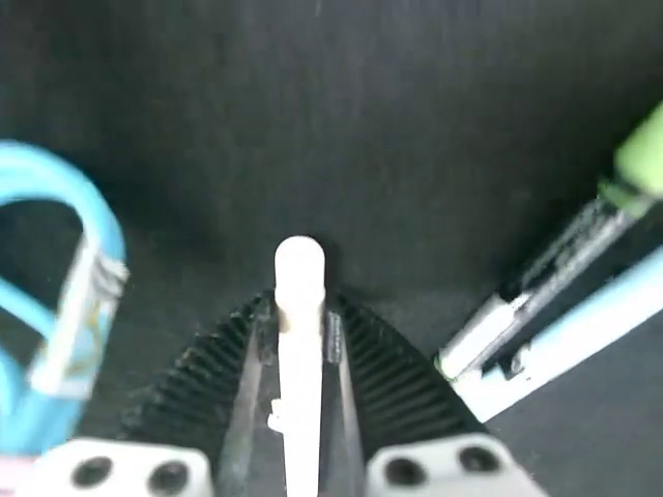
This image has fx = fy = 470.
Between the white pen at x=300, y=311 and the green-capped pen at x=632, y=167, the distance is 0.081 m.
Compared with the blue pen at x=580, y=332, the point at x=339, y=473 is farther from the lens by 0.076 m.
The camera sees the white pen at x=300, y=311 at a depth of 0.124 m.
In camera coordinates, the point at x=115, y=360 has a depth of 0.155 m.
